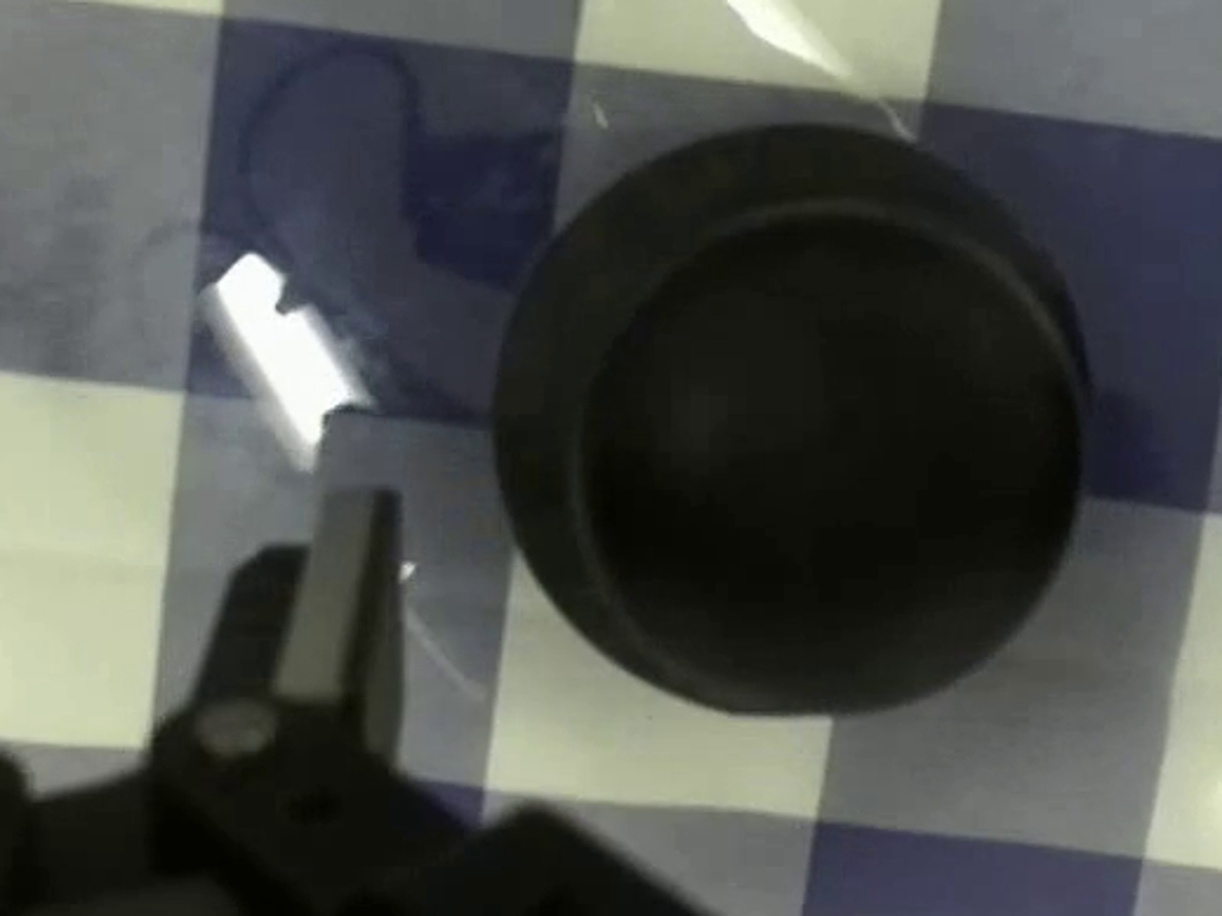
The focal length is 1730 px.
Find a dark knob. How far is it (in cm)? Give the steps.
Position in the image: (794, 385)
Edges: (495, 420), (1081, 420)
Size in pixels = 1081 - 495 = 586 px
Actual size ≈ 5.4 cm
Depth = focal length · actual size / size in pixels = 1730 · 5.4 / 586 = 15.9 cm
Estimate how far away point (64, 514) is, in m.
0.205
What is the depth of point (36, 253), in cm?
20.0
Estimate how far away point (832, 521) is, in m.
0.151
